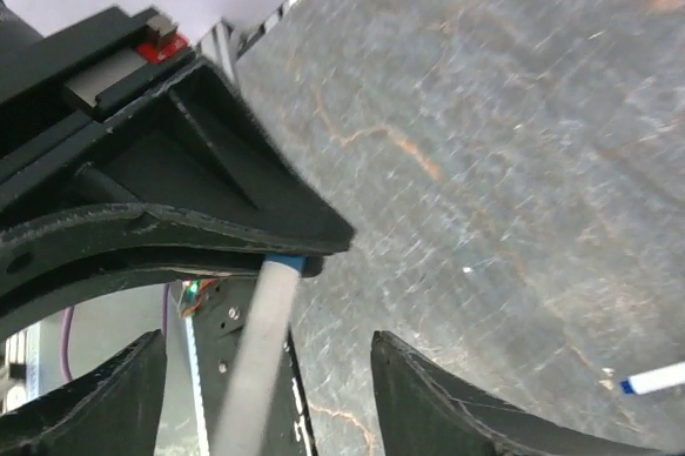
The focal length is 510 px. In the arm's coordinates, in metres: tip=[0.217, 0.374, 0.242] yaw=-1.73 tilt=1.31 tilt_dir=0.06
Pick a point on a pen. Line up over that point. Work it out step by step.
Pen: pixel (248, 394)
Spot straight below the gripper: (508, 405)
Gap right in the picture ≈ -0.003 m
Gap up in the picture ≈ -0.016 m, after correcting for the viewing angle (in raw pixels, the point is above the landing spot)
Picture right, in the arm's axes = (cos(yaw), sin(yaw)) = (cos(-1.73), sin(-1.73)) = (-0.159, -0.987)
Picture up, in the arm's axes = (-sin(yaw), cos(yaw)) = (0.987, -0.159)
Move = gap right × picture right + gap up × picture up = -0.003 × (-0.159, -0.987) + (-0.016) × (0.987, -0.159) = (-0.015, 0.006) m
New position = tip + move = (0.217, 0.374) + (-0.015, 0.006) = (0.202, 0.380) m
Length of the move = √((-0.015)² + 0.006²) = 0.016 m
Lined up already (within 0.02 m)? 0.016 < 0.02, so yes
